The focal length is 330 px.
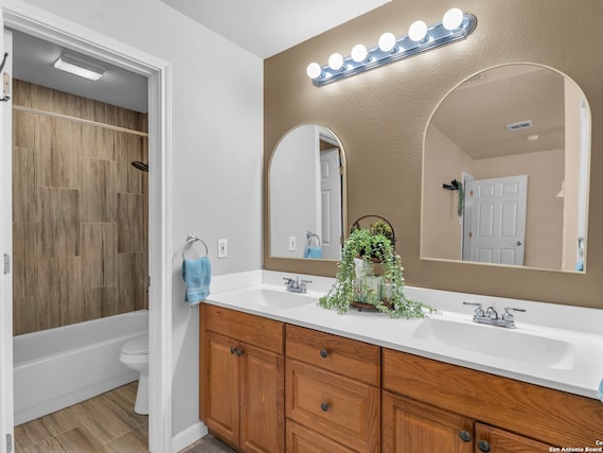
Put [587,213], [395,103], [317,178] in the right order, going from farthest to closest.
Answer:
1. [317,178]
2. [395,103]
3. [587,213]

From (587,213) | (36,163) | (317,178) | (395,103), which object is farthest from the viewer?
(36,163)

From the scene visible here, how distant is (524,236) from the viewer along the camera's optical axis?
1444mm

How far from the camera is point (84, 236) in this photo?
2.95m

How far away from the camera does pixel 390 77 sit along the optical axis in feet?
5.93

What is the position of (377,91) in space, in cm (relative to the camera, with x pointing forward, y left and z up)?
(186, -43, 75)

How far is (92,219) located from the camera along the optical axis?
2999 mm

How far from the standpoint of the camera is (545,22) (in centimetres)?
139

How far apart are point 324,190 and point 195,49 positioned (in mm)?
1133

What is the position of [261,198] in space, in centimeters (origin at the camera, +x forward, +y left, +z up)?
(240, 29, 20)

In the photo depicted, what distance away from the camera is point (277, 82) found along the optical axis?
7.64 ft

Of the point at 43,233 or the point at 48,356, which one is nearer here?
the point at 48,356

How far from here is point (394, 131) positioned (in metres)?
1.79

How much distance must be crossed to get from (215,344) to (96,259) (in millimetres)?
1843

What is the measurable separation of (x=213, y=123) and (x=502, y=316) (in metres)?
1.85

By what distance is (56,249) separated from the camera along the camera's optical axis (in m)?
2.78

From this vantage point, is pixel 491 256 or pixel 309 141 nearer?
pixel 491 256

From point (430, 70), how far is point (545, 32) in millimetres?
466

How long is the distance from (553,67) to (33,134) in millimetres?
3435

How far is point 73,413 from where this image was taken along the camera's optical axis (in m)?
2.21

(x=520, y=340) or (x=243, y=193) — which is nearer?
(x=520, y=340)

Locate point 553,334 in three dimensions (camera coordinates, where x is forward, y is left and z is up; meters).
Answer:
(1.31, -0.99, -0.43)

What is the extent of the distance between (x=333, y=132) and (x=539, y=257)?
1.25m
